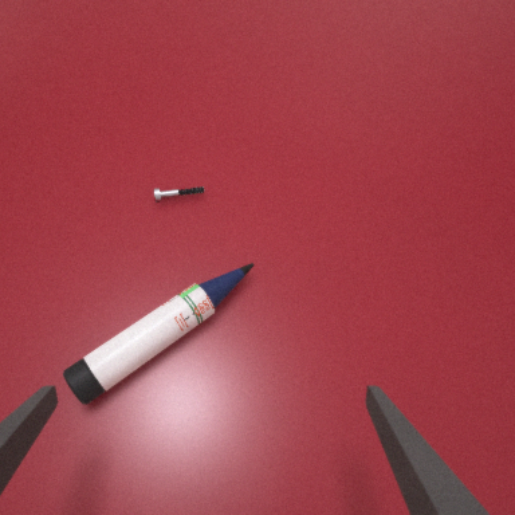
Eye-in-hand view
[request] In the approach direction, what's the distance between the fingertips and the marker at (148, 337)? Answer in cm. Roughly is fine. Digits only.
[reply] 4
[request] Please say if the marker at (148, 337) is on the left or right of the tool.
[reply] left
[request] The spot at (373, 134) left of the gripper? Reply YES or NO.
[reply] NO
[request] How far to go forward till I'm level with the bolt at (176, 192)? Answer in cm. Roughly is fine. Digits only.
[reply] 12
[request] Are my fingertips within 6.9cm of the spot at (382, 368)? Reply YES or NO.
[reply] NO
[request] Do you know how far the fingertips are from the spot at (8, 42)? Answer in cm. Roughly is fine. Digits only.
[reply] 31
